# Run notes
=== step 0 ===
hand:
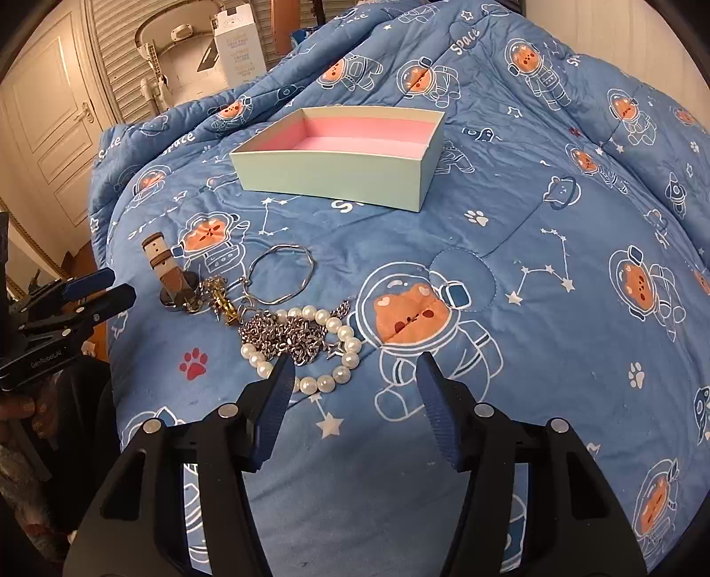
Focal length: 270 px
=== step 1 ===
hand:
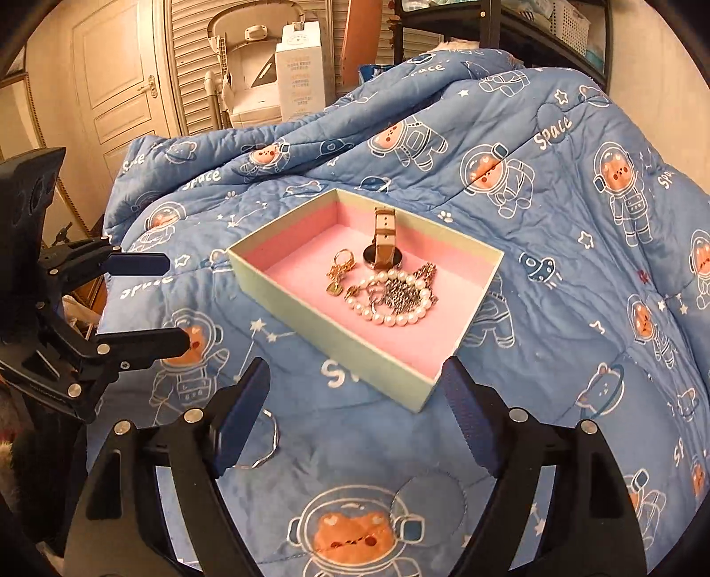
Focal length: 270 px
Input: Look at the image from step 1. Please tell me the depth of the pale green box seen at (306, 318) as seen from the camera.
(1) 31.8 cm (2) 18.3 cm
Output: 2
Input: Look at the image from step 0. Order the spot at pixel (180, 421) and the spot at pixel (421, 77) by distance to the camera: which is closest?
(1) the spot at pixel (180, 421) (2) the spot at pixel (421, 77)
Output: 1
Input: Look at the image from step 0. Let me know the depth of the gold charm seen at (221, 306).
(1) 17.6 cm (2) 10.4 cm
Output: 1
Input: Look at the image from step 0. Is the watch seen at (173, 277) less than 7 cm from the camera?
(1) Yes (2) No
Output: 2
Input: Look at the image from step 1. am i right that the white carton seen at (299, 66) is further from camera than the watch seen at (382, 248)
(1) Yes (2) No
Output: 1
